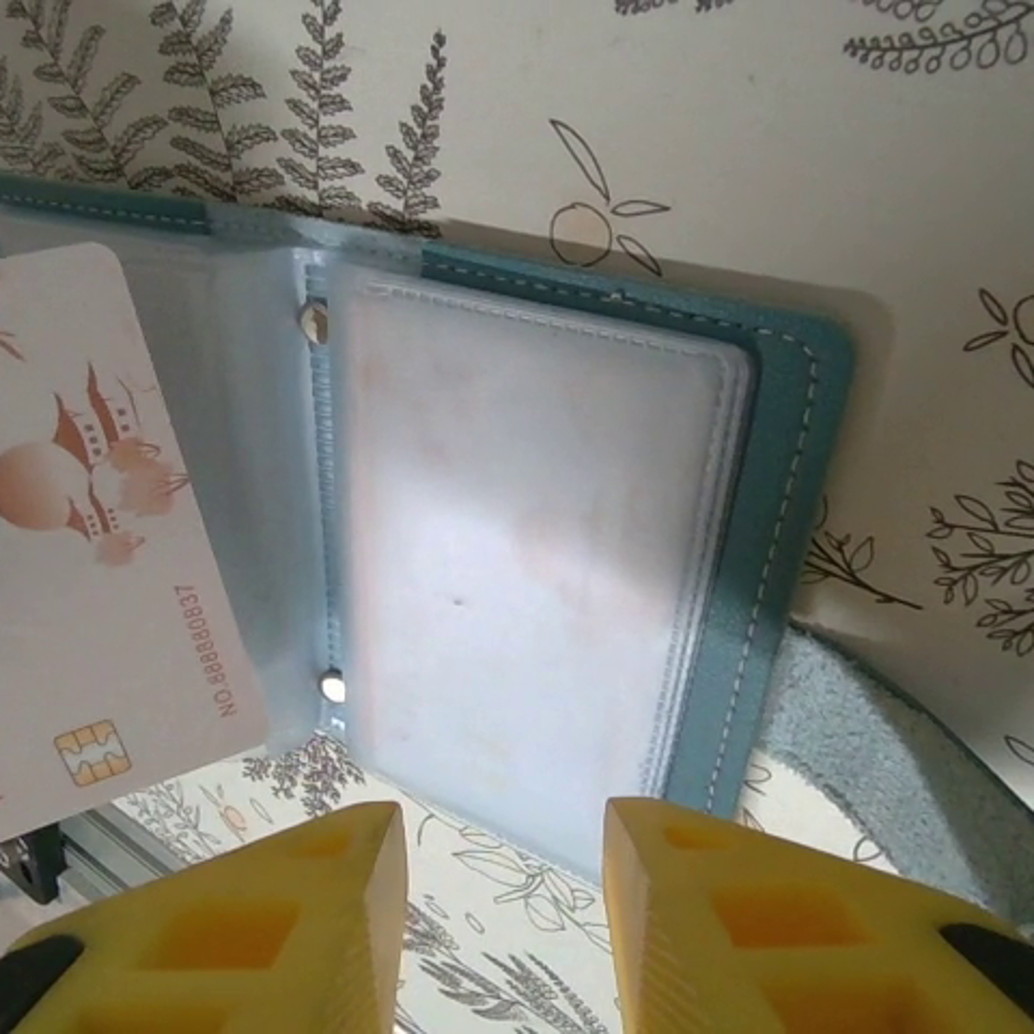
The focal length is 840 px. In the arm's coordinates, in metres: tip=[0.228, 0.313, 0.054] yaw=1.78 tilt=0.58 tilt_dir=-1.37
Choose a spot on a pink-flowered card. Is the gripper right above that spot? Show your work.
Pink-flowered card: at (3, 537)
Where the gripper would land: (636, 679)
Error right in the picture: about -0.073 m
Error up in the picture: about 0.024 m
Picture right, in the arm's axes = (cos(yaw), sin(yaw)) = (cos(1.78), sin(1.78)) = (-0.208, 0.978)
Picture up, in the arm's axes = (-sin(yaw), cos(yaw)) = (-0.978, -0.208)
Move = error right * picture right + error up * picture up = -0.073 * (-0.208, 0.978) + 0.024 * (-0.978, -0.208) = (-0.008, -0.076) m
Goal = tip + move = (0.228, 0.313) + (-0.008, -0.076) = (0.220, 0.237) m
Length of the move = sqrt((-0.008)^2 + (-0.076)^2) = 0.076 m
Lined up (within 0.02 m)? 0.076 >= 0.02, so no
